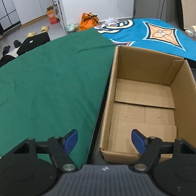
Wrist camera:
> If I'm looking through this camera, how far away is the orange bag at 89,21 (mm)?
approximately 1089 mm
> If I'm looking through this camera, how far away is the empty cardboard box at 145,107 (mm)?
approximately 242 mm
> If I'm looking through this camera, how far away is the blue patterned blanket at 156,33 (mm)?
approximately 424 mm
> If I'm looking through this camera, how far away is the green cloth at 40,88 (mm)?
approximately 323 mm
